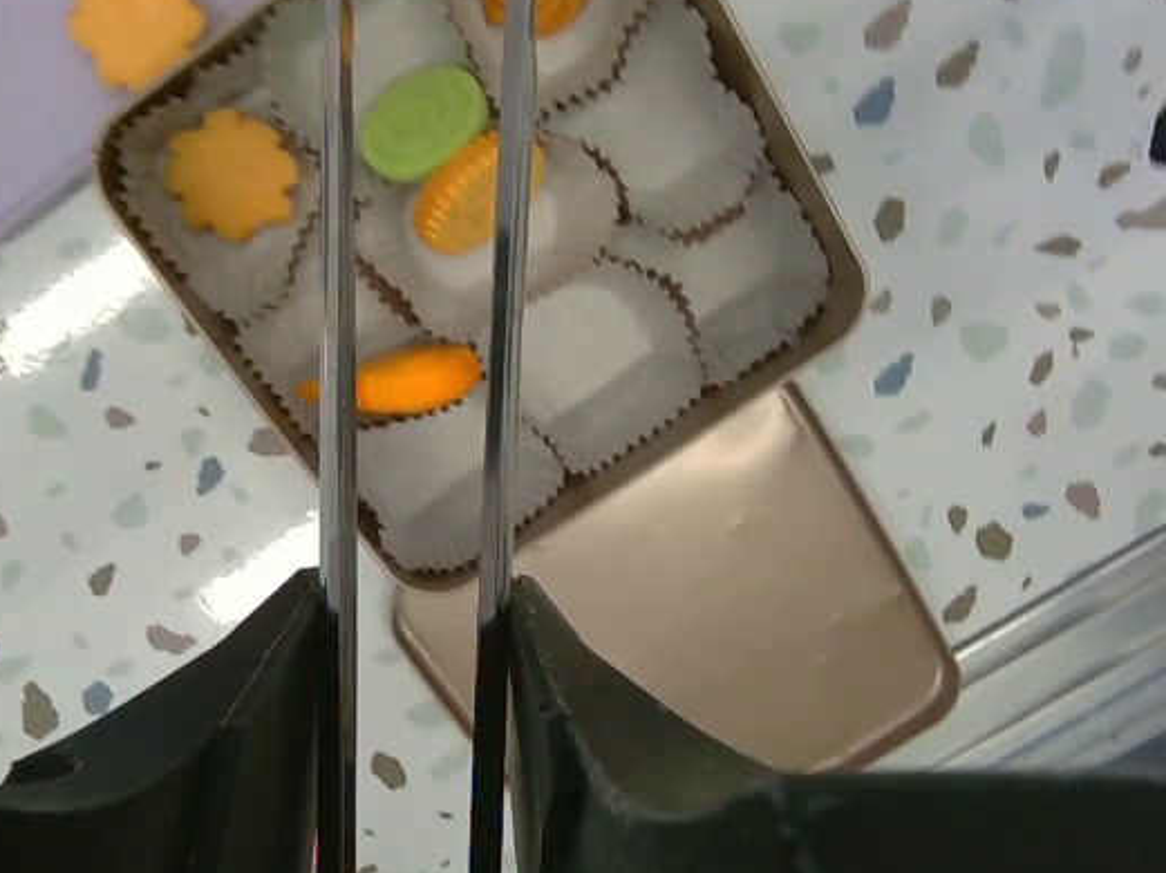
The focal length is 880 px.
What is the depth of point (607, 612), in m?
0.359
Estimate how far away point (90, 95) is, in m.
0.296
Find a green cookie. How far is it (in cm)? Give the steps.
Location: (433, 110)
Edges: (368, 164), (473, 77)
Apparent size = sqrt((473 - 368)^2 + (164 - 77)^2) = 136 px
Actual size: about 4.4 cm
Depth = focal length * actual size / apparent size = 880 * 4.4 / 136 = 28.5 cm
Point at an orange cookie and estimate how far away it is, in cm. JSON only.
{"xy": [133, 19], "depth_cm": 27.9}
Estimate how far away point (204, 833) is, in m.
0.058
